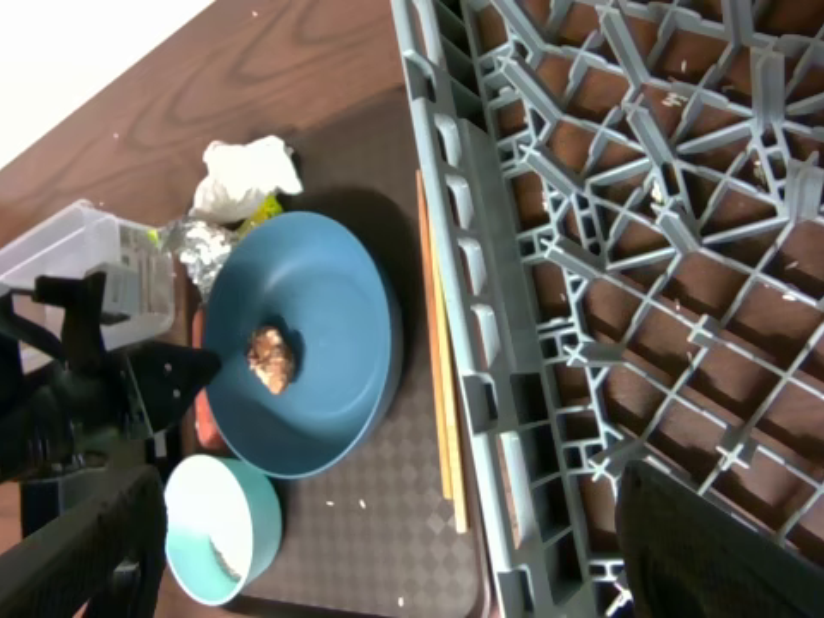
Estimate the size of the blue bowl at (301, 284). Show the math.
True span ≈ 19.9 cm
Edges: (302, 213), (302, 476)
Apparent span = 476 − 213 = 263 px
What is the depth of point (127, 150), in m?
0.679
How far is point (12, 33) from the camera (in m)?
0.618
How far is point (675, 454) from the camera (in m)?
0.312
